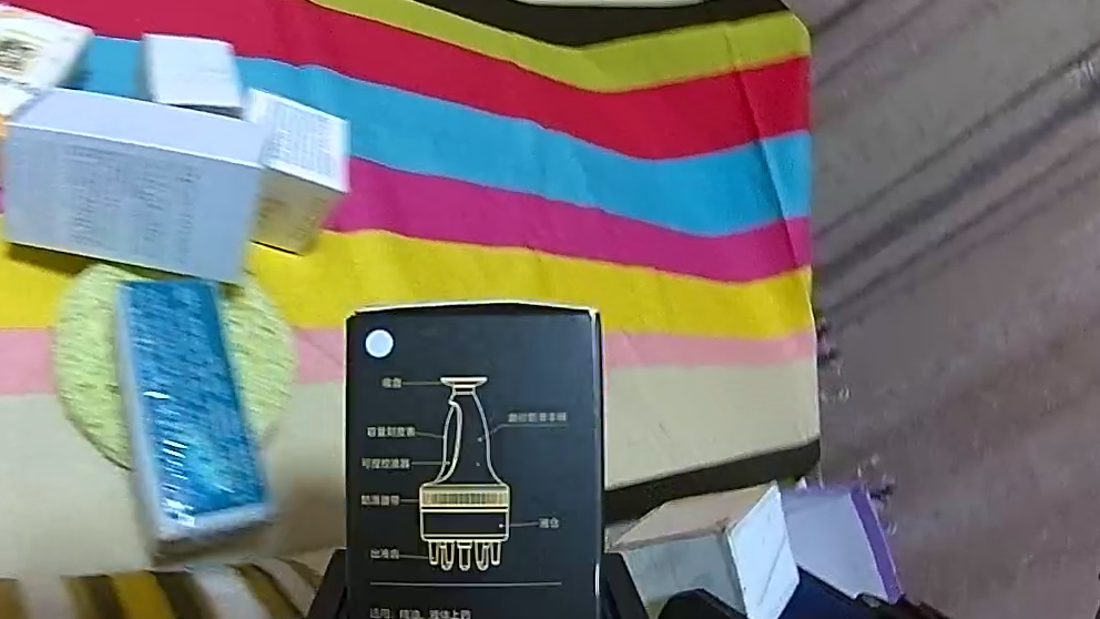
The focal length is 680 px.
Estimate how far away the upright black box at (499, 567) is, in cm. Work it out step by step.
True span ≈ 3.7 cm
Endpoints: (345, 567), (600, 567)
Apparent span = 600 - 345 = 255 px
Depth = focal length · true span / apparent span = 680 · 3.7 / 255 = 9.9 cm
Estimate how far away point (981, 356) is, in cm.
81.4
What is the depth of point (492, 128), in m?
0.376
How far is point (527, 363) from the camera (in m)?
0.096
